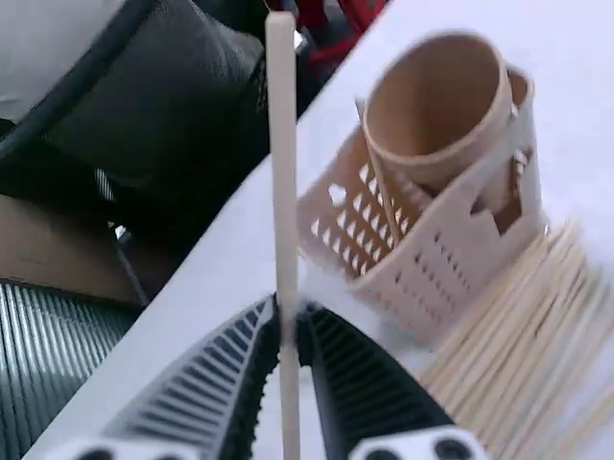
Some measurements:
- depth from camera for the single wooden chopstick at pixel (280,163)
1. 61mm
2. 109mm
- 2.
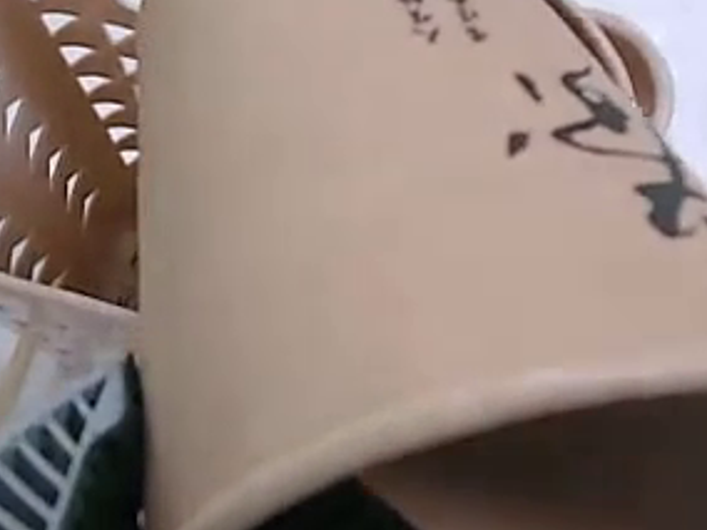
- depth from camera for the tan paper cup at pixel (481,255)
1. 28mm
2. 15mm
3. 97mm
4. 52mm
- 3.
